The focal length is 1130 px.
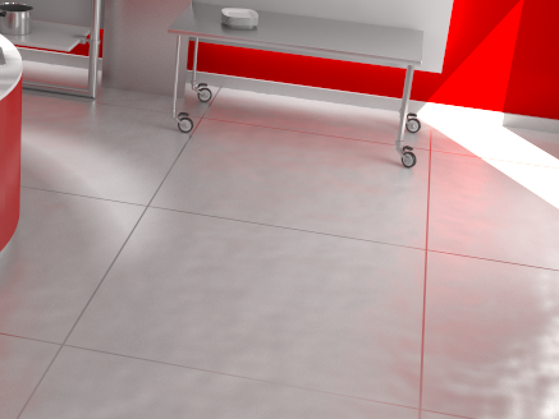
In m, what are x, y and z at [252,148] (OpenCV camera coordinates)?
(-0.17, -0.38, 7.09)

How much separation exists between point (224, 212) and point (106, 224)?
670 mm

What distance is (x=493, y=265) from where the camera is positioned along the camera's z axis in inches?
234

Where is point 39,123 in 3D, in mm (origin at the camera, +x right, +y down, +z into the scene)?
(-1528, -548, 7106)

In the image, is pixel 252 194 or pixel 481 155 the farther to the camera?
pixel 481 155

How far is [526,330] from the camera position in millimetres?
5355

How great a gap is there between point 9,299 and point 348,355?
1.53 metres

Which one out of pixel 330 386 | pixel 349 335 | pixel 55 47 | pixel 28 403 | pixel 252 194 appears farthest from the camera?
pixel 55 47

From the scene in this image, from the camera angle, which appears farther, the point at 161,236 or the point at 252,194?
the point at 252,194

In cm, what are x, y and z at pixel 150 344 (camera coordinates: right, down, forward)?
(-56, 58, 486)

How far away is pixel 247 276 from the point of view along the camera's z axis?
18.1ft

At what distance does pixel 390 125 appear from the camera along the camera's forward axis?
7.74m

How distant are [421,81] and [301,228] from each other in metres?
2.26

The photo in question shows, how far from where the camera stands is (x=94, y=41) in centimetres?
745

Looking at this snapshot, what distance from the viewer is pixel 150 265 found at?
18.1ft

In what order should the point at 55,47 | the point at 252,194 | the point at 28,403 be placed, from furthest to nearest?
1. the point at 55,47
2. the point at 252,194
3. the point at 28,403

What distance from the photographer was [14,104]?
5154 millimetres

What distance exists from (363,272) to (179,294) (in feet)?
3.21

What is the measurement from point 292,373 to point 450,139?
3.22 metres

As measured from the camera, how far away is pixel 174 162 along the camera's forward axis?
6742mm

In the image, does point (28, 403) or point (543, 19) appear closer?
point (28, 403)

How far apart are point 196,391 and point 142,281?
925 millimetres

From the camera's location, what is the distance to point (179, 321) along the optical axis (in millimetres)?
5069
